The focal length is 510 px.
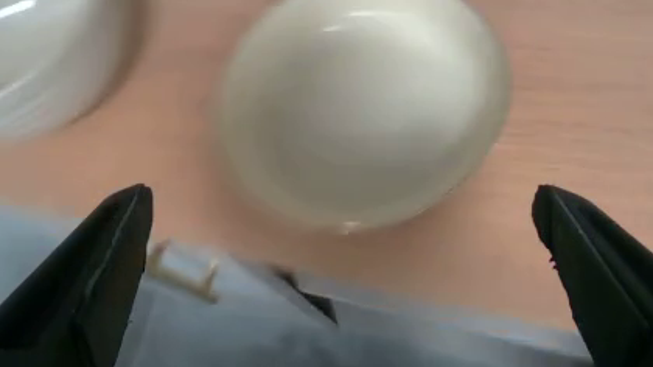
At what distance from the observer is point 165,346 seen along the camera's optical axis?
3.357ft

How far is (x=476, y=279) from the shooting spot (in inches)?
8.76

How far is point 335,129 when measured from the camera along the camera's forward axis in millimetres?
267

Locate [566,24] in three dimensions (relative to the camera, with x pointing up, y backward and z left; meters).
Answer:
(0.084, -0.274, -0.126)

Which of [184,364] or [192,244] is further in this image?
[184,364]

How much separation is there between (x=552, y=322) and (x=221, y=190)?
0.167 m

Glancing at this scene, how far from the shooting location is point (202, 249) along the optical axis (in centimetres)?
24.8

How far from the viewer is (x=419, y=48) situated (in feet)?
0.899

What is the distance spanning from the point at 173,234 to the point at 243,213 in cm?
3.8

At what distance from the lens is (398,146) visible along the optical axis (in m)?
0.257

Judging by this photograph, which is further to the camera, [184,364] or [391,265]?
[184,364]

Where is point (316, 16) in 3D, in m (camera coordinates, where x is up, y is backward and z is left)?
(0.093, -0.286, 0.006)

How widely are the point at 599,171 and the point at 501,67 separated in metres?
0.066

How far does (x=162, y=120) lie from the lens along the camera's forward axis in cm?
28.7

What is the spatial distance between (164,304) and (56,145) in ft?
2.757

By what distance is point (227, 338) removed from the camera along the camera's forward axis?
100.6cm

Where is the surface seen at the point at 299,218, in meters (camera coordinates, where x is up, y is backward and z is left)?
(-0.016, -0.233, 0.013)

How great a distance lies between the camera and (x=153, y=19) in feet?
1.064

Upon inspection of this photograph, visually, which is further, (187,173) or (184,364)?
(184,364)

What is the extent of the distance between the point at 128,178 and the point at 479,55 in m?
0.195

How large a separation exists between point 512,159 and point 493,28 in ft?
0.264
